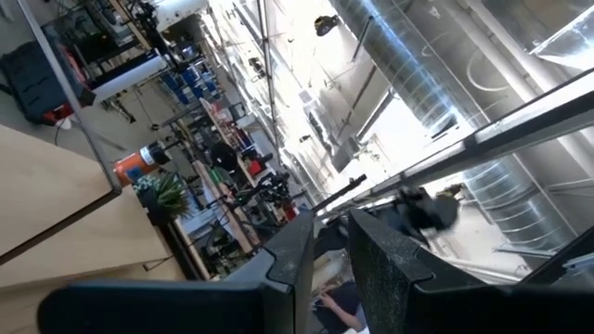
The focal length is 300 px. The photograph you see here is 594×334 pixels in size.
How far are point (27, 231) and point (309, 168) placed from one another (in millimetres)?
4049

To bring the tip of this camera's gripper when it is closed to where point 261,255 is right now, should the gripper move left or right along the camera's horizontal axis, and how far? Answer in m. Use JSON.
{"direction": "left", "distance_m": 0.019}

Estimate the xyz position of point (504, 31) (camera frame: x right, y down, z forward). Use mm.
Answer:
(1056, -712, 1527)

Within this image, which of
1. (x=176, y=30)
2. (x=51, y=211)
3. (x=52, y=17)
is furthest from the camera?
(x=176, y=30)

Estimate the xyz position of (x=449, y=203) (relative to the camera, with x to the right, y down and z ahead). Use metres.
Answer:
(0.298, 0.067, 0.591)

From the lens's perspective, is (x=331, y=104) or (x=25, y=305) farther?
(x=331, y=104)

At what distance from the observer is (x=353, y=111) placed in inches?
143.31

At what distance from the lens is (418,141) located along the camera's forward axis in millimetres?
2742

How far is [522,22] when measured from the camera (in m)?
1.46

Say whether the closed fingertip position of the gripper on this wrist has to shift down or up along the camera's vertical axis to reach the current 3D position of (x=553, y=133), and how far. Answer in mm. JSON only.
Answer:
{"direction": "up", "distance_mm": 172}

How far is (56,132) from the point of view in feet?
6.94

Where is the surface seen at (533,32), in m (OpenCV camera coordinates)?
(1.132, -0.664, 1.435)

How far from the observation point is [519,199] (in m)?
1.84

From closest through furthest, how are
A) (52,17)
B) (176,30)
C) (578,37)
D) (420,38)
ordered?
(578,37)
(420,38)
(52,17)
(176,30)

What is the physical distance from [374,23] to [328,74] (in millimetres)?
1431

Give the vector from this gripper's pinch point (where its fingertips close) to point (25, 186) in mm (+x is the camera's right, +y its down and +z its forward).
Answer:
(-315, -1, 222)

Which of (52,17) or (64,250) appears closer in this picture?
(64,250)

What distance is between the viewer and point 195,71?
13.569 ft

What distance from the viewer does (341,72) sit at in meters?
3.39

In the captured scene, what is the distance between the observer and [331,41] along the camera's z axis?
10.509 ft

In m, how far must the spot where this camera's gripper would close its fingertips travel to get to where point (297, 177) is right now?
4.23

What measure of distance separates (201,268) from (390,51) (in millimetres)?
2038

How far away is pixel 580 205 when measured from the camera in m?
1.76

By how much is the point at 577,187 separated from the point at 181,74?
13.708 ft

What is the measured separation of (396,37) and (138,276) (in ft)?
7.16

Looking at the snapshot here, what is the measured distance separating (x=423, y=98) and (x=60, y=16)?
354.9 cm

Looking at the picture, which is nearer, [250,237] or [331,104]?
[250,237]
